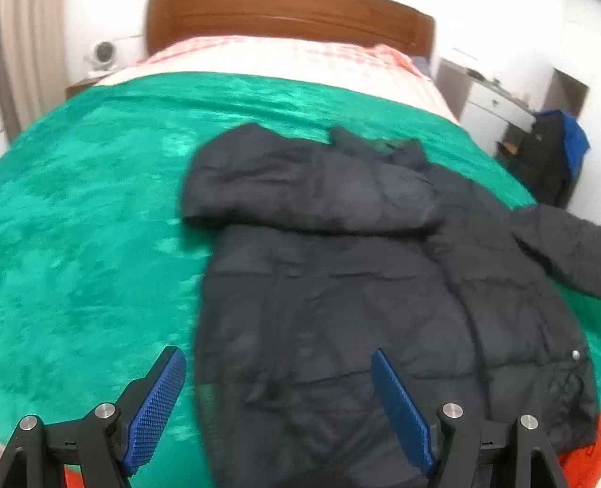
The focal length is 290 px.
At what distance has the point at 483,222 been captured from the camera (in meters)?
0.40

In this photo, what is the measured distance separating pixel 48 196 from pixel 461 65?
8.243ft

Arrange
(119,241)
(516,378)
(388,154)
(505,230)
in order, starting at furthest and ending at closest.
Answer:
1. (388,154)
2. (505,230)
3. (119,241)
4. (516,378)

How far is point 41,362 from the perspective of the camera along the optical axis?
0.550 feet

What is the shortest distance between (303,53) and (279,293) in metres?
1.55

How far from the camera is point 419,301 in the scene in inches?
9.81

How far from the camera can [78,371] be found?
0.576ft

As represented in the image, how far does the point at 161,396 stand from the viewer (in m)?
0.08

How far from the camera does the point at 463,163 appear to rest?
69.7 centimetres

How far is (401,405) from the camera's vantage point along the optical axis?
0.08 m

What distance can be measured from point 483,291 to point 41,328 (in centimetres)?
45.4

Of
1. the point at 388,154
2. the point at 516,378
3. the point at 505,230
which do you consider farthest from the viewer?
the point at 388,154

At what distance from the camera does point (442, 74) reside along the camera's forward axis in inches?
68.07

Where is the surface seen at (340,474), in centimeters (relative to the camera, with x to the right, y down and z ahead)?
(2.8, 14.2, 14.0)

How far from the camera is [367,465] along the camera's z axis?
0.472 ft

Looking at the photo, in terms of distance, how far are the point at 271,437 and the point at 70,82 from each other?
251.4 centimetres

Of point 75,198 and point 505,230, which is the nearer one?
point 75,198

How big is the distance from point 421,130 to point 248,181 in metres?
0.73

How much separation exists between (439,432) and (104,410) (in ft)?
0.31

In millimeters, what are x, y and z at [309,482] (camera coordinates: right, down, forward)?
(9, 146, 138)

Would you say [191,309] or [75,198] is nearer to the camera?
[191,309]

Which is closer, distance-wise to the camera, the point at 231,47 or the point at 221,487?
the point at 221,487

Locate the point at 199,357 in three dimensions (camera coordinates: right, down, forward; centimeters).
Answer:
(-7.2, 8.1, 19.0)
